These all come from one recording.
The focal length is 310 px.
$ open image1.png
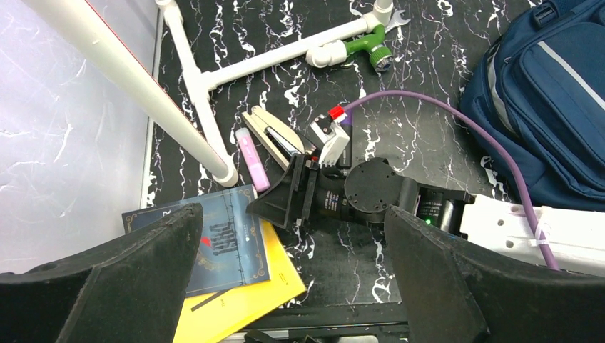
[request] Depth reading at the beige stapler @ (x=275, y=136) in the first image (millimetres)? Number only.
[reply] 511
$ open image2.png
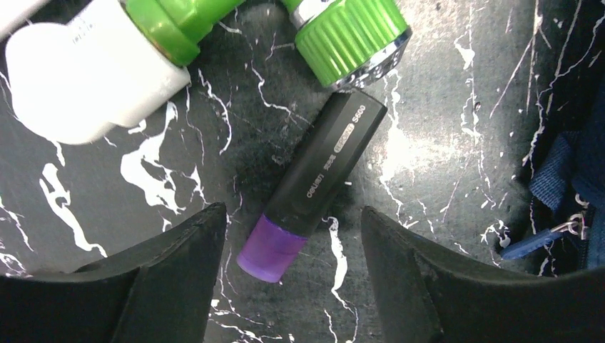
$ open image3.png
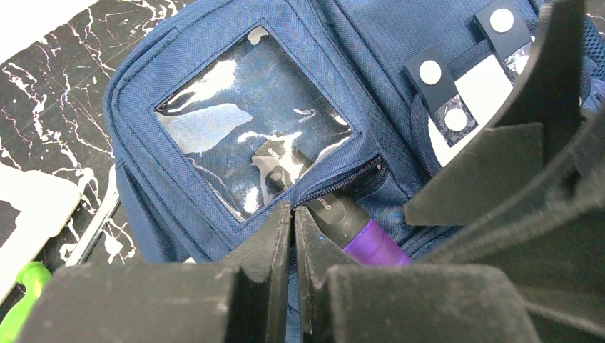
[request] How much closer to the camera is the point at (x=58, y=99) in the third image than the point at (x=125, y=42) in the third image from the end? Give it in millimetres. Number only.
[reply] 204
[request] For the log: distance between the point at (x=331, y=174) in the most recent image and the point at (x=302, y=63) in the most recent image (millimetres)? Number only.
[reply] 70
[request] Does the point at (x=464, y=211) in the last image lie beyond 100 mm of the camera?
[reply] Yep.
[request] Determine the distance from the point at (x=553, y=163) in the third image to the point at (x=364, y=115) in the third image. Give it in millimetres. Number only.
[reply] 109
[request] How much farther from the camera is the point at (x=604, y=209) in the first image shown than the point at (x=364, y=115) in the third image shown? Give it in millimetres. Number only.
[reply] 254
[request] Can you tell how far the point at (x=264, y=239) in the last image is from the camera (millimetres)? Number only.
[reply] 98
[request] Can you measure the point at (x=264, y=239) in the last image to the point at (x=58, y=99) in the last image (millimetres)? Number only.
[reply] 349
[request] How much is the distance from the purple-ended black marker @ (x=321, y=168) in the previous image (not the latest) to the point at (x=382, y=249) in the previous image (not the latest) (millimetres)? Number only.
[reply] 47
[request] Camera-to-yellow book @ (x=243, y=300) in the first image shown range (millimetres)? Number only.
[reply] 454
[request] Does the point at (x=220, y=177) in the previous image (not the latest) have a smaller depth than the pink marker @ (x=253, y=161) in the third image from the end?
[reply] Yep.
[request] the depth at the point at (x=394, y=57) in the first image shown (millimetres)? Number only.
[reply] 566
